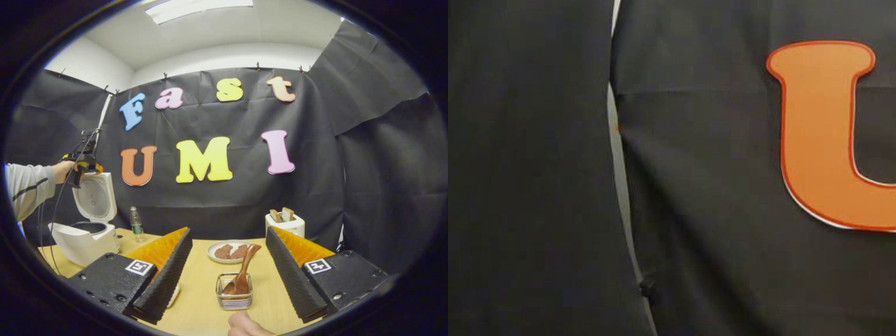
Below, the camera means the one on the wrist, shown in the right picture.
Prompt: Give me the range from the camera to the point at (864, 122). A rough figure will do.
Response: About 0.44 m.

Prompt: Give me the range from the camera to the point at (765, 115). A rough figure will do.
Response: About 0.52 m.

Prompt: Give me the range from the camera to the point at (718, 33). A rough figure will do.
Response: About 0.56 m.

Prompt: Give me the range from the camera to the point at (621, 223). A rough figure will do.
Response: About 0.66 m.

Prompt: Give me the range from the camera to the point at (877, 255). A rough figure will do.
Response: About 0.43 m.

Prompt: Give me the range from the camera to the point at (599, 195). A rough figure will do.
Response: About 0.64 m.

